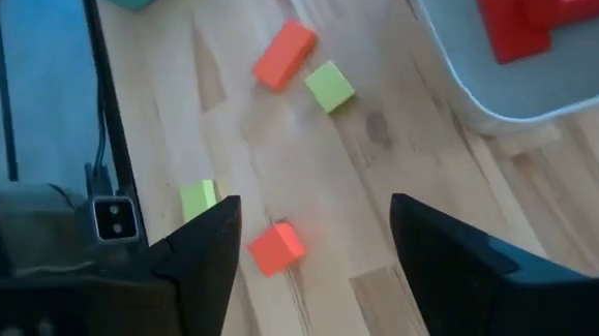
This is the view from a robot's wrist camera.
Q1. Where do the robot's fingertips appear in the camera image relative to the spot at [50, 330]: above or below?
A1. above

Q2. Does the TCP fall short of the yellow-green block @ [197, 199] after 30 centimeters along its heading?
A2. no

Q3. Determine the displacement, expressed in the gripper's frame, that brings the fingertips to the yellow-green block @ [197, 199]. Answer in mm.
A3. left: 93 millimeters, down: 92 millimeters, forward: 174 millimeters

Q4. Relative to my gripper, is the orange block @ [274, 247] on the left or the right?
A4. left

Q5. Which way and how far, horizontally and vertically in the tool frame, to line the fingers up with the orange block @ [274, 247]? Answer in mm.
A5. left: 21 millimeters, down: 105 millimeters

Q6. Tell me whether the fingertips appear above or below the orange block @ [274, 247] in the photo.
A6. above

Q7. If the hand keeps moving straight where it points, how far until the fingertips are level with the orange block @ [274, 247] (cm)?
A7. 12.0 centimeters

